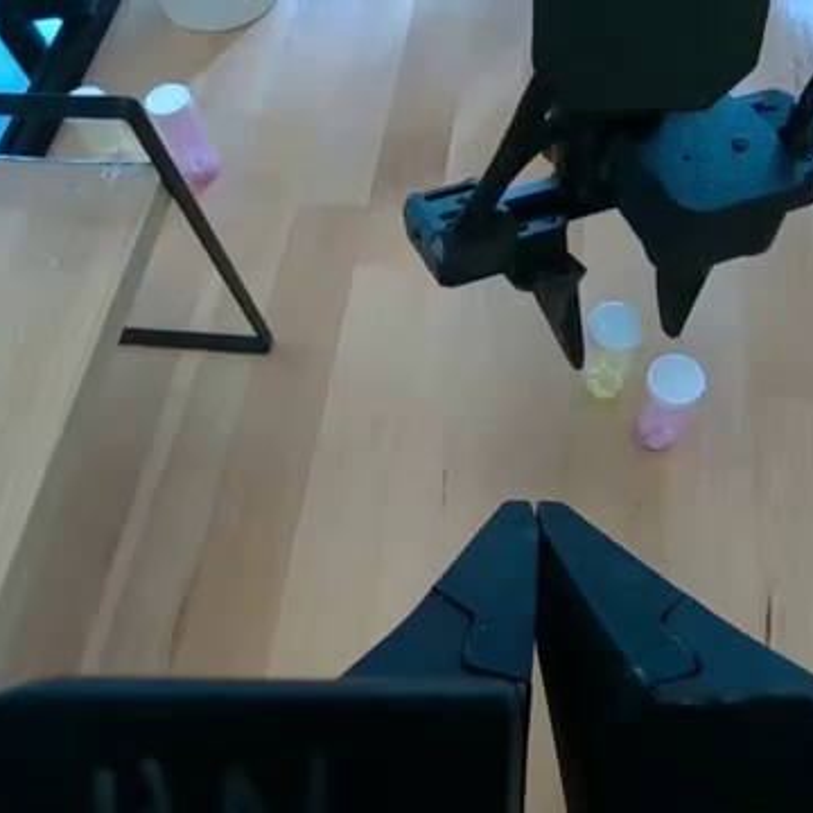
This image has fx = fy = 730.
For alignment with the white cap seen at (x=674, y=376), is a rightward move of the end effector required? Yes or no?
yes
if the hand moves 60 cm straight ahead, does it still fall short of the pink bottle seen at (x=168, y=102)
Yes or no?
no
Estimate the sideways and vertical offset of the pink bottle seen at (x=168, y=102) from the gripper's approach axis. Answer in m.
0.196 left, then 0.083 up
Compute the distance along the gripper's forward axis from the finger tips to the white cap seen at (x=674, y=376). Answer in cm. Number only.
23.0
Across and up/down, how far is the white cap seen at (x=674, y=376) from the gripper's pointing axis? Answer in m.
0.085 right, then 0.045 down
